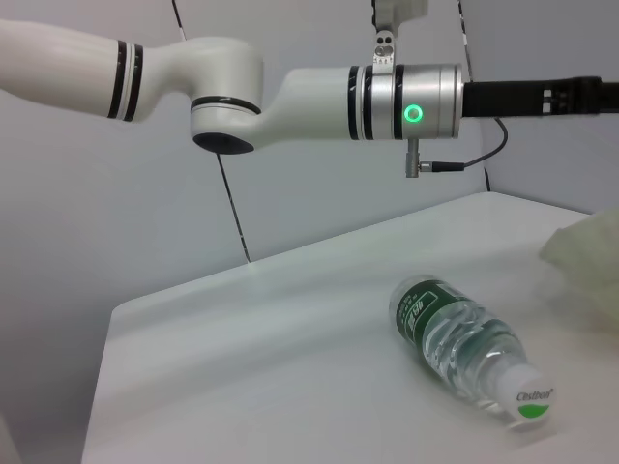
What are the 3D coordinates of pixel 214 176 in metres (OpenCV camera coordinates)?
(-0.142, -0.080, 0.819)

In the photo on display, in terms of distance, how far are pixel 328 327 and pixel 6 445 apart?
1.760 feet

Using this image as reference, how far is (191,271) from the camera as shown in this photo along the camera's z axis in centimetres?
84.0

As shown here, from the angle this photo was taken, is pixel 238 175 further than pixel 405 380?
Yes

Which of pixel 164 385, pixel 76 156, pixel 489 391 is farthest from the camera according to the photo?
pixel 76 156

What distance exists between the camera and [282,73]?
0.812 m

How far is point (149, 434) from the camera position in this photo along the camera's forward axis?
1.535 ft

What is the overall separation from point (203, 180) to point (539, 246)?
444 mm

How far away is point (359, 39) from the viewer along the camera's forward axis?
83.0 centimetres

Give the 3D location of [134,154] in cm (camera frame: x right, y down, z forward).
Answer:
(-24.1, -10.6, 78.5)

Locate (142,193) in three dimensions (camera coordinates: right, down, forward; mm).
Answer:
(-236, -54, 799)

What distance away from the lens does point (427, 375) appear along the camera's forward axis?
0.454 metres

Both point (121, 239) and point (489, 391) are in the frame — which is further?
point (121, 239)

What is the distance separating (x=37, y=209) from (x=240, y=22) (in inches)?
14.18

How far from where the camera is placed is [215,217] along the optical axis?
83.3cm

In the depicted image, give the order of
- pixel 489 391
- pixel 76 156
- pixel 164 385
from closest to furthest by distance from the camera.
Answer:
pixel 489 391 → pixel 164 385 → pixel 76 156

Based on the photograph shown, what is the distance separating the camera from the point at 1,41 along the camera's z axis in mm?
408

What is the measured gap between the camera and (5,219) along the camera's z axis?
2.484 ft

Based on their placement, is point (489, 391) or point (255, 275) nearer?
point (489, 391)

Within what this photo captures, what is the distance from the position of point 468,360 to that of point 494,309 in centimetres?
15.9

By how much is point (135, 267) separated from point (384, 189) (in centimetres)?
38.0

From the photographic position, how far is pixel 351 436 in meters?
0.402

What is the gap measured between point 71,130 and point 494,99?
55.7 centimetres
